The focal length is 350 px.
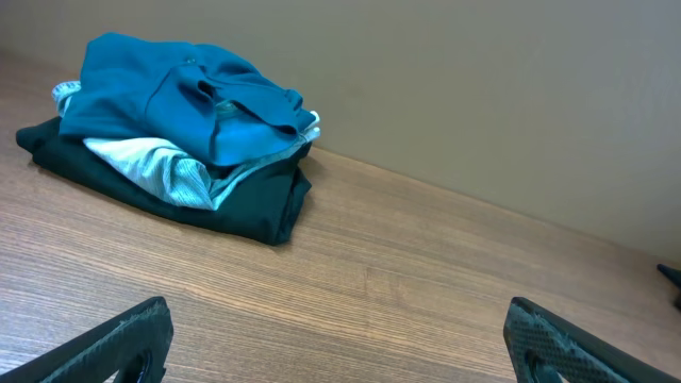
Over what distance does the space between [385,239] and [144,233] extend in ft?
0.894

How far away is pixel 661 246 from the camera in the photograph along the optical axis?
0.707m

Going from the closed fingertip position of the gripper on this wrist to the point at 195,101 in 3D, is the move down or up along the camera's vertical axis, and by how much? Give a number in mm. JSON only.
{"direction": "up", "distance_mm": 133}

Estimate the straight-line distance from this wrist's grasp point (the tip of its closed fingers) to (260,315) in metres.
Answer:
0.218

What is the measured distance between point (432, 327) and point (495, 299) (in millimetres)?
119

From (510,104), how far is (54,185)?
623 mm

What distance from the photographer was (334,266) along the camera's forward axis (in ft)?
1.221

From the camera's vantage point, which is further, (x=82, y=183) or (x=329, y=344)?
(x=82, y=183)

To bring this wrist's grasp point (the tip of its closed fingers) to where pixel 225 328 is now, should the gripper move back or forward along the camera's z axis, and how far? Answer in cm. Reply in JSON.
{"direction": "forward", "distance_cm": 17.4}

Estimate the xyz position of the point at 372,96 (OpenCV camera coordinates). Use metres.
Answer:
(0.052, -0.159, 0.572)

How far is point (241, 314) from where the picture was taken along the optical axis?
284 millimetres

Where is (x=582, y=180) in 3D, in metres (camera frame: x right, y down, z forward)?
(0.448, -0.023, 0.636)

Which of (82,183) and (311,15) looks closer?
(82,183)

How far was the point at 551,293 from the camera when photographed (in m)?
0.470

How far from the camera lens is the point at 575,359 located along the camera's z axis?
0.068 metres

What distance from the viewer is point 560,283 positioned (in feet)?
1.641

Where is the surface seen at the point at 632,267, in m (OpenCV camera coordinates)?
(0.545, 0.140, 0.639)

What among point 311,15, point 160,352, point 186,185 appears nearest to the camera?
point 160,352

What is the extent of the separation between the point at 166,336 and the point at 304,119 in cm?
40.2

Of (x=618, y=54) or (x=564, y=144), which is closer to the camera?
(x=618, y=54)

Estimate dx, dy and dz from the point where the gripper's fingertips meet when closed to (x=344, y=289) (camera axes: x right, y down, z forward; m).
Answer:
(0.004, 0.064, 0.253)

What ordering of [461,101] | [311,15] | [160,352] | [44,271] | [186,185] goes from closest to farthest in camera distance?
[160,352] → [44,271] → [186,185] → [311,15] → [461,101]

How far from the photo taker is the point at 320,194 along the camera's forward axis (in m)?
0.488

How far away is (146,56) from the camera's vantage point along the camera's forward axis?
402 mm

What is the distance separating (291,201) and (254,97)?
139 millimetres

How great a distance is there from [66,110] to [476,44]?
534 millimetres

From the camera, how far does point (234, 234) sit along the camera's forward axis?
0.361 meters
